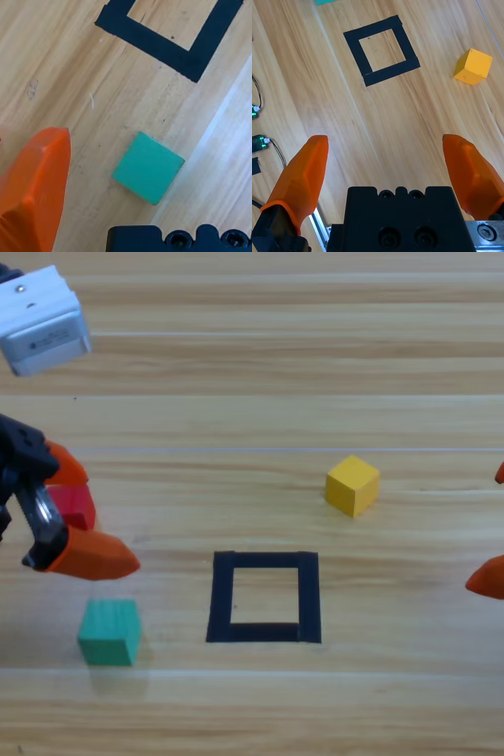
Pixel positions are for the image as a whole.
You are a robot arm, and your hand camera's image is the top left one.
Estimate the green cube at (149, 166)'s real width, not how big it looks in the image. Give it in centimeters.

4 cm

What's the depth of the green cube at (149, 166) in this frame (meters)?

0.27 m

